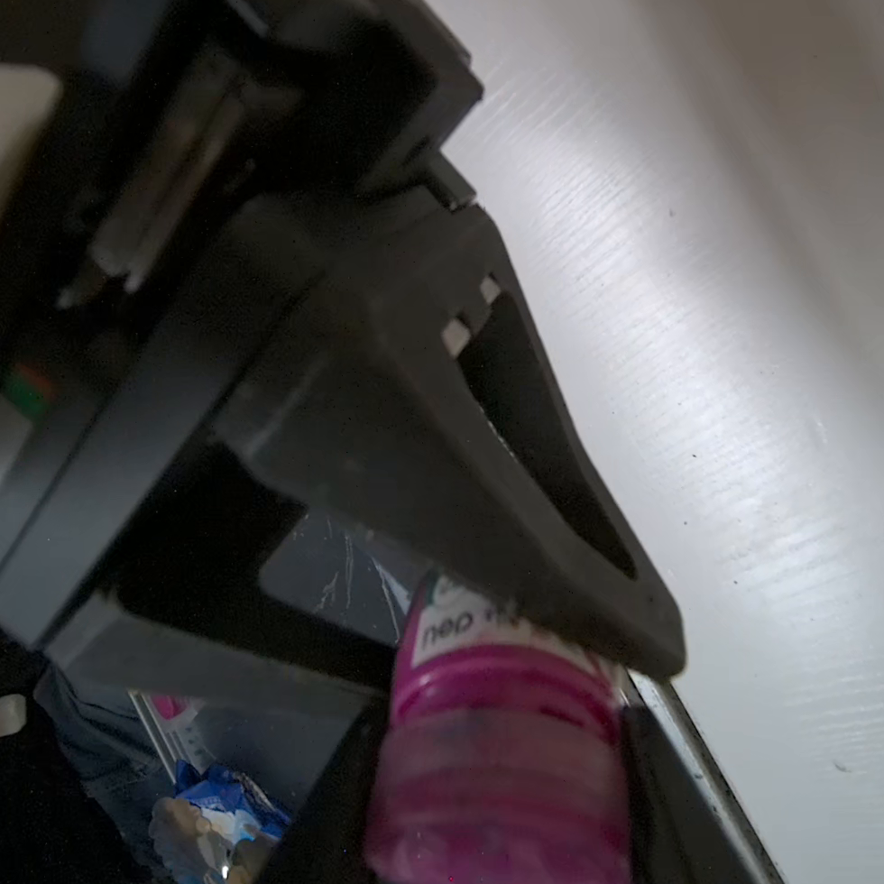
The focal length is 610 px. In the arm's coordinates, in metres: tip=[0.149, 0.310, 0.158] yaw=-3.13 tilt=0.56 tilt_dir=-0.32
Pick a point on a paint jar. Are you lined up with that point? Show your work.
Paint jar: pixel (498, 803)
Spot straight below the gripper: (495, 751)
Gap right in the image ≈ 0.009 m
Gap up in the image ≈ 0.010 m (measured in the arm's xy plane; from this camera angle, the point appears below the landing spot)
Image right, in the arm's axes = (cos(yaw), sin(yaw)) = (cos(-3.13), sin(-3.13)) = (-1.000, -0.012)
Image up, in the arm's axes = (-sin(yaw), cos(yaw)) = (0.012, -1.000)
Move = gap right · image right + gap up · image up = 0.009 · (-1.000, -0.012) + 0.010 · (0.012, -1.000) = (-0.009, -0.010) m
New position = tip + move = (0.149, 0.310) + (-0.009, -0.010) = (0.140, 0.300) m
Length of the move = √((-0.009)² + (-0.010)²) = 0.013 m
Lined up (within 0.02 m)? 0.013 < 0.02, so yes
